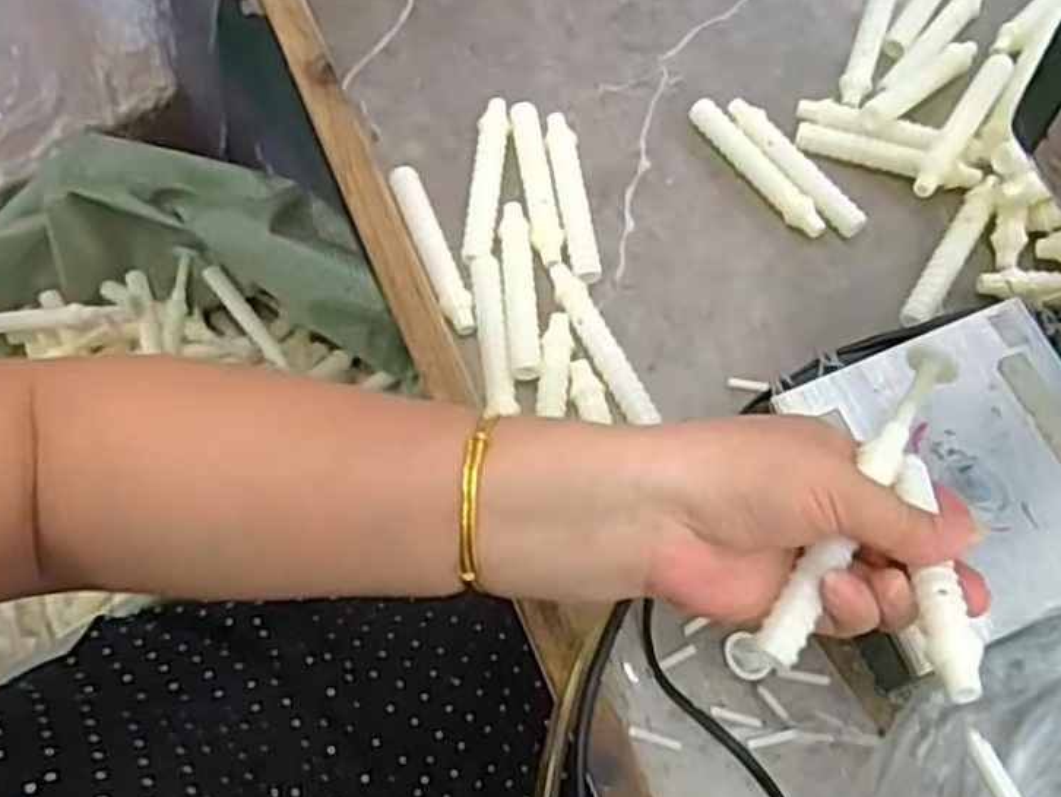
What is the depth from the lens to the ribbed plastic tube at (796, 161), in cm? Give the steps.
Edges: (730, 100), (859, 233)
Physical size across the line of sight: about 9.3 cm
Size in pixels = sqrt((859 - 730)^2 + (233 - 100)^2) = 185 px
Focal length: about 970 px
Distance = focal length * physical size / size in pixels = 970 * 9.3 / 185 = 48.8 cm
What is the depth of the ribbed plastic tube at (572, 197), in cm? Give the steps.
Edges: (555, 112), (588, 284)
Physical size across the line of sight: about 8.7 cm
Size in pixels = sqrt((588 - 555)^2 + (284 - 112)^2) = 175 px
Distance = focal length * physical size / size in pixels = 970 * 8.7 / 175 = 48.2 cm
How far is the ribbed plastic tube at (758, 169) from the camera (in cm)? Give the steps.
Edges: (693, 105), (820, 237)
Physical size across the line of sight: about 9.2 cm
Size in pixels = sqrt((820 - 693)^2 + (237 - 105)^2) = 183 px
Distance = focal length * physical size / size in pixels = 970 * 9.2 / 183 = 48.8 cm
